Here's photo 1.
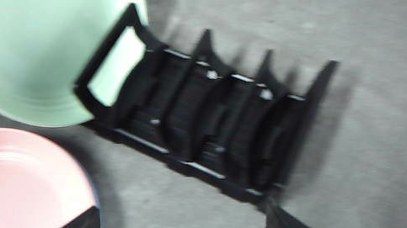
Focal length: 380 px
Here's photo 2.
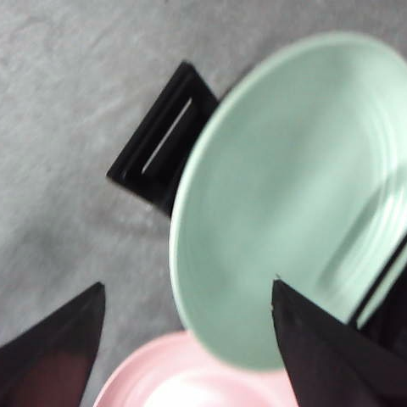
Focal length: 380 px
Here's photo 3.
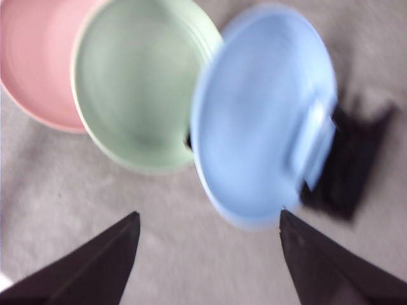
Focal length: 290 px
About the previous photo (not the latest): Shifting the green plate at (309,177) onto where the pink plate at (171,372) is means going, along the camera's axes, 89 mm to the left, 162 mm down and 90 mm forward.
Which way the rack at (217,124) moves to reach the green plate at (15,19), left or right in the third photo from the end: left.
